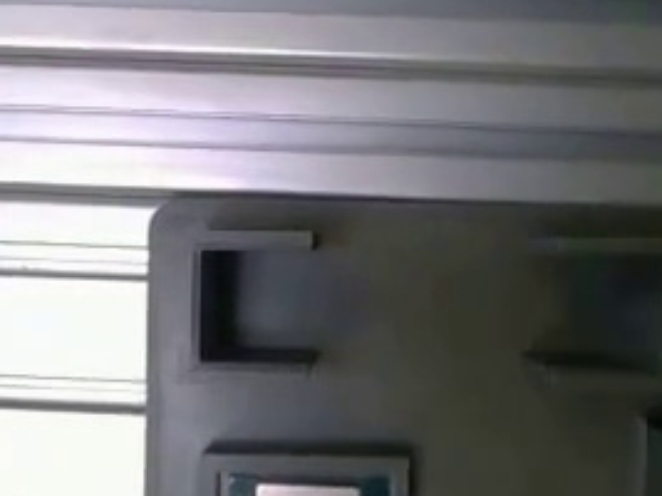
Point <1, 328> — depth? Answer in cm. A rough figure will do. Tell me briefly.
Depth: 29 centimetres.

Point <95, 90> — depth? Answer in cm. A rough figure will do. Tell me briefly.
Depth: 29 centimetres.

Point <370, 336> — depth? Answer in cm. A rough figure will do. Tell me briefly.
Depth: 28 centimetres.

